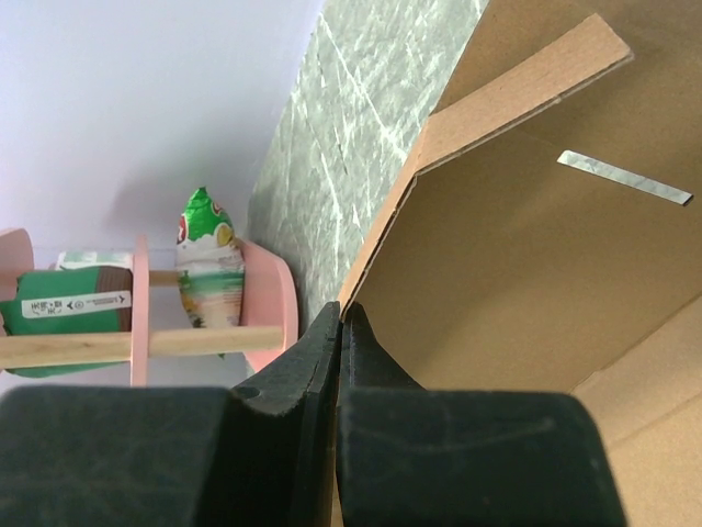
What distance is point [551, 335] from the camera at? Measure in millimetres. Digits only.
181

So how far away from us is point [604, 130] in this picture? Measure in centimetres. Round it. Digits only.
13

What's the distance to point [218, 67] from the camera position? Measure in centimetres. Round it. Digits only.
59

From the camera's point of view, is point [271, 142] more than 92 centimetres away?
no

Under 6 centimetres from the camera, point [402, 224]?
no

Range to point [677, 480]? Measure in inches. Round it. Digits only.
7

